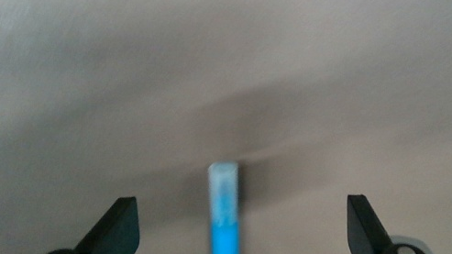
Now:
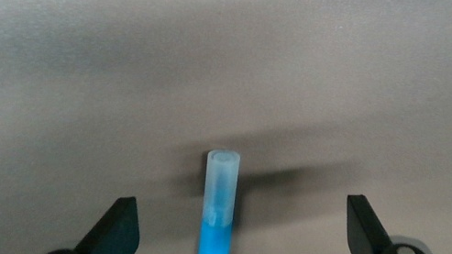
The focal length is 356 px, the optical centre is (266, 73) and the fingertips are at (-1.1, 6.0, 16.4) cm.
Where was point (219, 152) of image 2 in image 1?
[219, 163]
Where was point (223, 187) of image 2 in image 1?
[226, 194]
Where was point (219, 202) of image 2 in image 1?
[224, 207]
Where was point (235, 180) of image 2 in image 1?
[235, 186]
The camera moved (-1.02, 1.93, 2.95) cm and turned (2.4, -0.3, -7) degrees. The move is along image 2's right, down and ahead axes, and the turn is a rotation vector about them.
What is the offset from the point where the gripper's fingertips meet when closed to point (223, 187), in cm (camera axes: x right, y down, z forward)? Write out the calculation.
Same point in image 1: (226, 194)
Lens distortion: small
With the camera's turn undone = (226, 194) rotated by (-2.4, 0.3, 7) degrees = (212, 205)
Parallax in y = 205 - 187 = 18 px
Pixels from centre = 205 - 73 = 132 px
Depth = (focal length * move down - pixels from centre * move ahead) / parallax = (356 * 1.93 - 132 * 2.95) / 18 = (687.08 - 389.4) / 18 = 297.68 / 18 = 16.5 cm
Right of the camera = (x - centre x) * depth / focal length = (223 - 266) * 16.5 / 356 = -2.0 cm
Down from the camera = (y - centre y) * depth / focal length = (187 - 73) * 16.5 / 356 = 5.3 cm
Offset = (right, down, depth) - fingertips = (-2.0, 5.3, 16.5) - (-1.1, 6.0, 16.4) = (-0.9, -0.7, 0.1) cm
Would closing now pinch that exact spot? yes
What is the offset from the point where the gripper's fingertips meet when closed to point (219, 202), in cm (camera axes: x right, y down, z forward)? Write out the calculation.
Same point in image 1: (224, 207)
Lens distortion: small
With the camera's turn undone = (224, 207) rotated by (-2.4, 0.3, 7) degrees = (208, 218)
Parallax in y = 218 - 202 = 16 px
Pixels from centre = 218 - 73 = 145 px
Depth = (focal length * move down - pixels from centre * move ahead) / parallax = (356 * 1.93 - 145 * 2.95) / 16 = (687.08 - 427.75) / 16 = 259.33 / 16 = 16.2 cm
Right of the camera = (x - centre x) * depth / focal length = (219 - 266) * 16.2 / 356 = -2.1 cm
Down from the camera = (y - centre y) * depth / focal length = (202 - 73) * 16.2 / 356 = 5.9 cm
Offset = (right, down, depth) - fingertips = (-2.1, 5.9, 16.2) - (-1.1, 6.0, 16.4) = (-1.0, -0.1, -0.2) cm
Would closing now pinch that exact spot? yes
